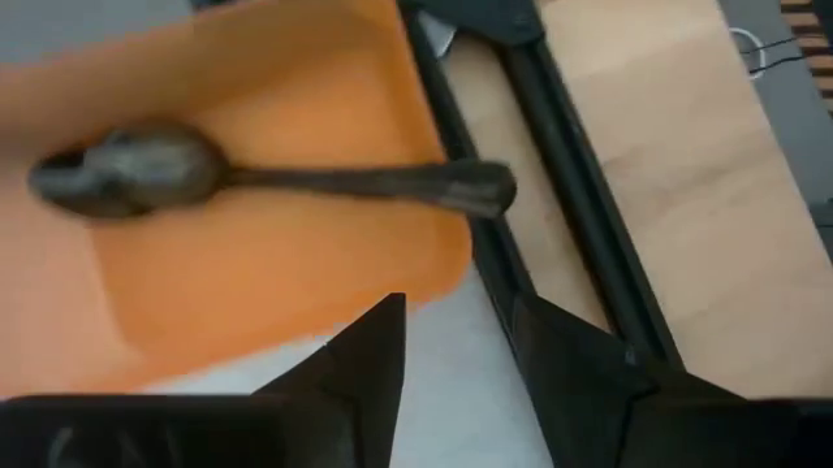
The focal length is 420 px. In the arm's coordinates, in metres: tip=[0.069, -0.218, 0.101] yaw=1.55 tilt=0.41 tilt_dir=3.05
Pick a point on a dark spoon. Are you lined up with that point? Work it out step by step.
Dark spoon: at (262, 176)
Spot straight below the gripper: (432, 281)
Offset right in the image ≈ -0.087 m
Offset up in the image ≈ 0.054 m
Image right, in the arm's axes = (cos(yaw), sin(yaw)) = (cos(1.55), sin(1.55)) = (0.021, 1.000)
Image up, in the arm's axes = (-sin(yaw), cos(yaw)) = (-1.000, 0.021)
Move = offset right · image right + offset up · image up = -0.087 · (0.021, 1.000) + 0.054 · (-1.000, 0.021) = (-0.056, -0.086) m
New position = tip + move = (0.069, -0.218) + (-0.056, -0.086) = (0.013, -0.304) m
Distance to move = √((-0.056)² + (-0.086)²) = 0.103 m
Lined up (within 0.02 m)? 0.103 ≥ 0.02, so no
